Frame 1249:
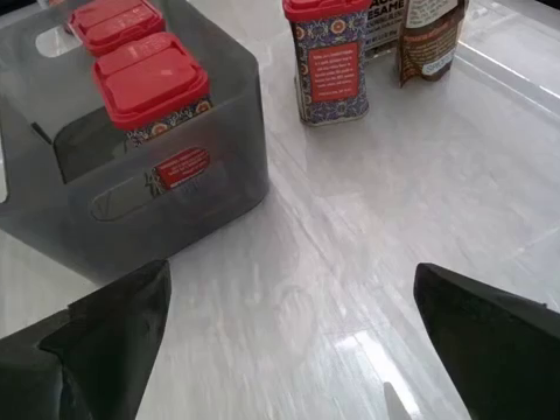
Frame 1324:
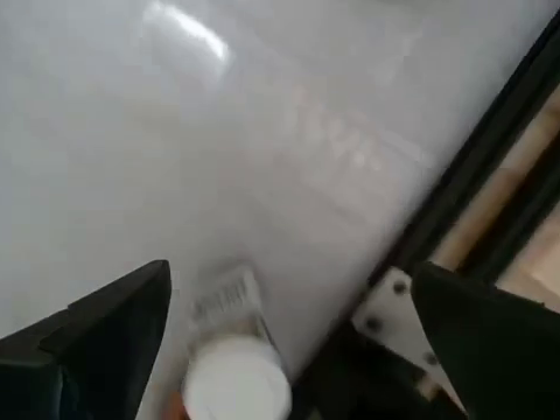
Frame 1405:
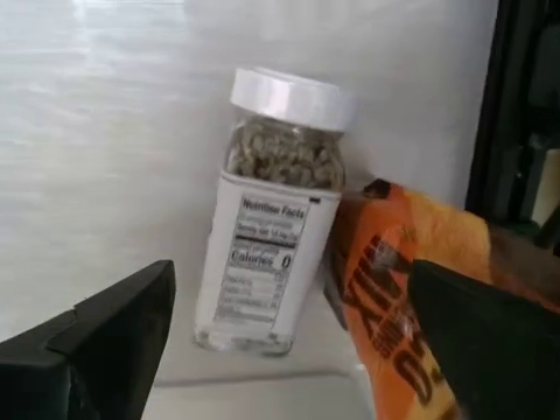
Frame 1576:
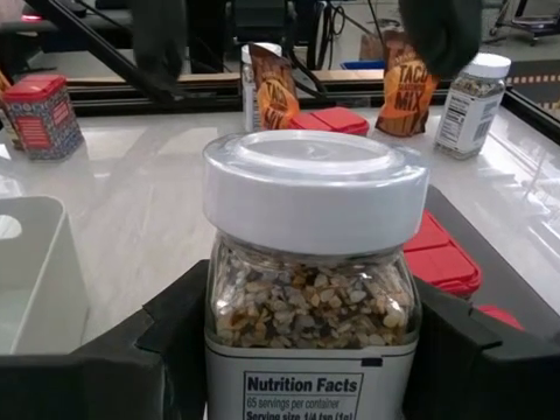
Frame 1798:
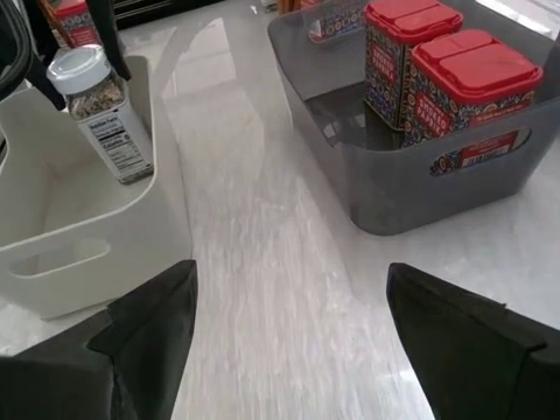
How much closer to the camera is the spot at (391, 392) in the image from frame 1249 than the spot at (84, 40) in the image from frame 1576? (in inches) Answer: 12.6 inches
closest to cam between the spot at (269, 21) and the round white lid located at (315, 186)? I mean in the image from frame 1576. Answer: The round white lid located at (315, 186)
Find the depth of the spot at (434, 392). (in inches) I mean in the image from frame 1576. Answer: About 3.0 inches
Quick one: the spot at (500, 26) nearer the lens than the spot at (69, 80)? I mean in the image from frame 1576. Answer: No
